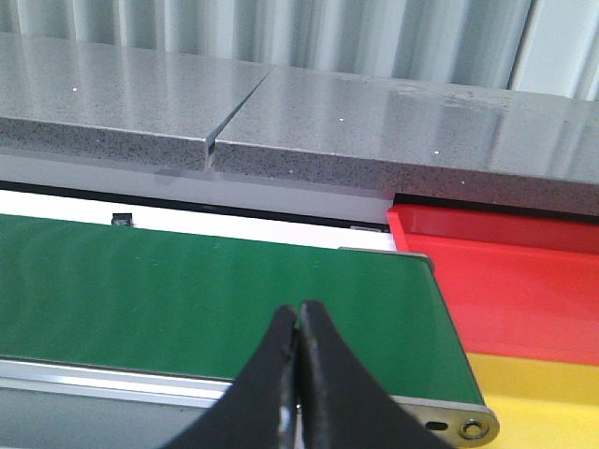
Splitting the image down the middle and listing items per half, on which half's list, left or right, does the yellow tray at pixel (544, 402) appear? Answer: Right
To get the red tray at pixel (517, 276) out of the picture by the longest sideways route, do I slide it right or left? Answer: Left
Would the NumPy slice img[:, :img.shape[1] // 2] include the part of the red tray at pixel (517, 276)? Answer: No
